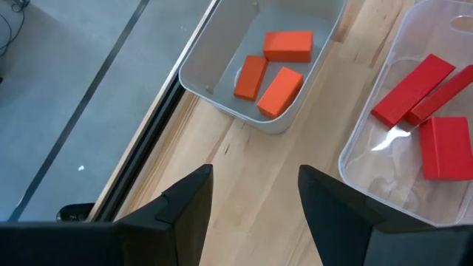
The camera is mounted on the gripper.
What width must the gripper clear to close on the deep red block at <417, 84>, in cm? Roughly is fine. 3 cm.
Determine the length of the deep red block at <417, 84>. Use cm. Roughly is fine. 9 cm.
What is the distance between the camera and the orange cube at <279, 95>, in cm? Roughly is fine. 29 cm.
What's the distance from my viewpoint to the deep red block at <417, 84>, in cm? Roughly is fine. 26 cm.
